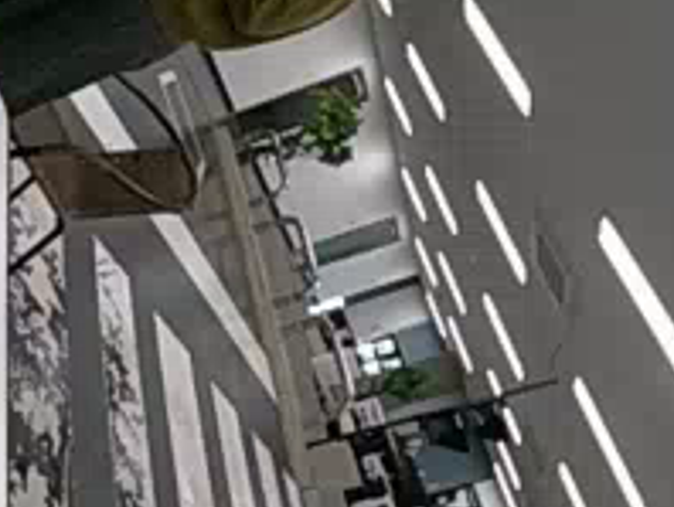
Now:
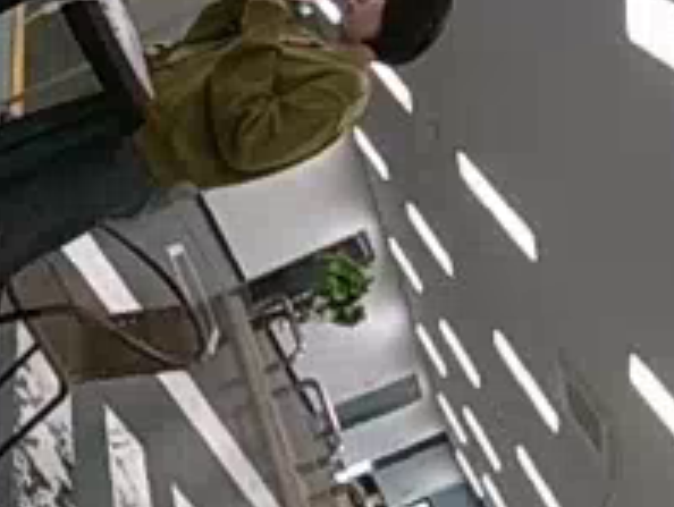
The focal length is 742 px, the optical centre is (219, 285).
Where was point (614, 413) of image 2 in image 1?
[579, 271]
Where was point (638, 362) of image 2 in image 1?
[608, 225]
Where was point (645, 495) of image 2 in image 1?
[594, 347]
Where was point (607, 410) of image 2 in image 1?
[573, 267]
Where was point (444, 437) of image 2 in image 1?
[416, 279]
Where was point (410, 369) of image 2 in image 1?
[390, 211]
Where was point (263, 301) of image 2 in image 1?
[251, 134]
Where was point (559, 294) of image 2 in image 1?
[546, 151]
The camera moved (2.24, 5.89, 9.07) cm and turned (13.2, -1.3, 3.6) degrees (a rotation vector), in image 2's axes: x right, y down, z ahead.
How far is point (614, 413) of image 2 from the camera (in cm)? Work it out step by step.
Match in image 1: (579, 271)
Lens distortion: small
Corrected for the turn = (579, 271) rotated by (-13.2, 1.3, -3.6) degrees = (611, 421)
Parallax in y = 421 − 413 = 8 px, too small to triangulate
Depth ≈ 542.6 cm
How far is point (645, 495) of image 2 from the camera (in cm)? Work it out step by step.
Match in image 1: (594, 347)
Lens distortion: small
Corrected for the turn = (594, 347) rotated by (-13.2, 1.3, -3.6) degrees = (641, 501)
Parallax in y = 501 − 495 = 6 px, too small to triangulate
Depth ≈ 559.9 cm
